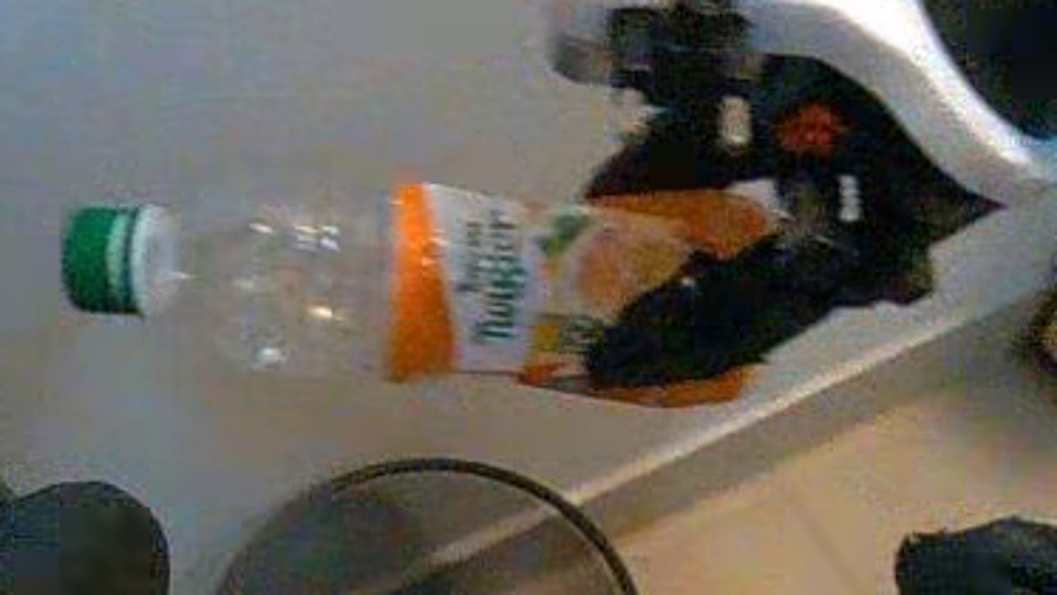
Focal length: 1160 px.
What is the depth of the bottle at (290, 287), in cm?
30.9
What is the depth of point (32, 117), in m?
0.414
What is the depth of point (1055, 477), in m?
0.849
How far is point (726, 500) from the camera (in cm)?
86.0
